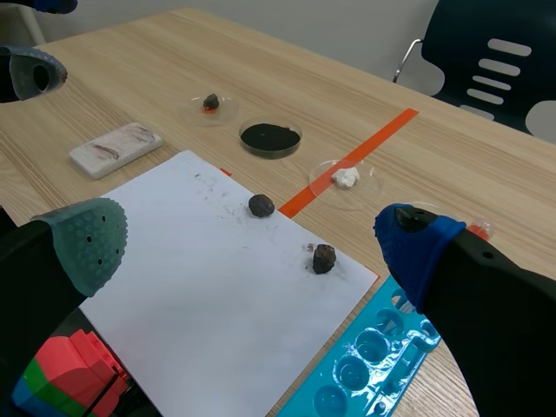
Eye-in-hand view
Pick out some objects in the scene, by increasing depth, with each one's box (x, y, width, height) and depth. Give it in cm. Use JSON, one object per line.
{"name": "red plastic block", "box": [36, 336, 83, 81], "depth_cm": 24.9}
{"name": "red plastic block", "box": [70, 330, 59, 65], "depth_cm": 26.1}
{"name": "blue plastic tray", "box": [278, 277, 162, 140], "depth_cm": 26.2}
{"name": "white paper sheet", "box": [82, 151, 295, 266], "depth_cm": 31.1}
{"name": "dark rock", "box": [313, 244, 23, 31], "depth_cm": 33.1}
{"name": "dark rock", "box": [248, 195, 27, 22], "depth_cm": 38.0}
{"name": "clear petri dish", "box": [407, 201, 88, 41], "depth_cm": 38.8}
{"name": "clear petri dish", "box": [309, 160, 72, 51], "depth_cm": 42.2}
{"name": "white rock", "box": [332, 167, 28, 21], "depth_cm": 42.4}
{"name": "black powder dish", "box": [240, 116, 61, 43], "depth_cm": 49.2}
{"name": "dark rock", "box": [203, 94, 17, 16], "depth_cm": 52.9}
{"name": "clear petri dish", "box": [180, 89, 60, 38], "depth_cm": 54.0}
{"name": "black chair", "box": [394, 0, 162, 134], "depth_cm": 99.8}

